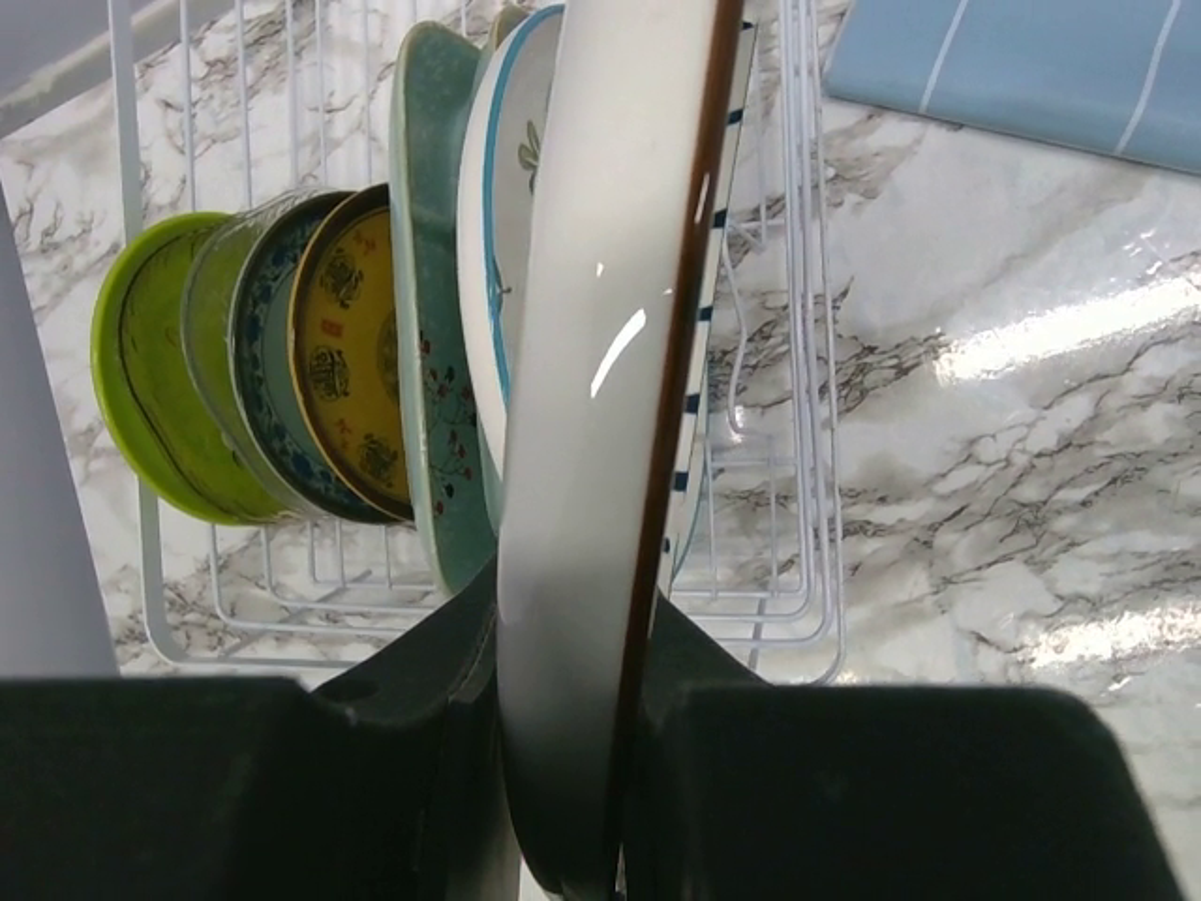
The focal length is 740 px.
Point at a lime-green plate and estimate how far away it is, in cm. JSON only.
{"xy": [151, 378], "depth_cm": 30.2}
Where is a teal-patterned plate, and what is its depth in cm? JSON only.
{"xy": [278, 357], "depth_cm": 29.0}
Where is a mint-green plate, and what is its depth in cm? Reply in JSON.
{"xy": [426, 282], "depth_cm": 24.3}
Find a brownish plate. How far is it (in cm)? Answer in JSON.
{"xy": [601, 412], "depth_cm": 7.3}
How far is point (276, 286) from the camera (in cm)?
29.3
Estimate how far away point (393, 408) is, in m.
0.33
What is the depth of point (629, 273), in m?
0.07
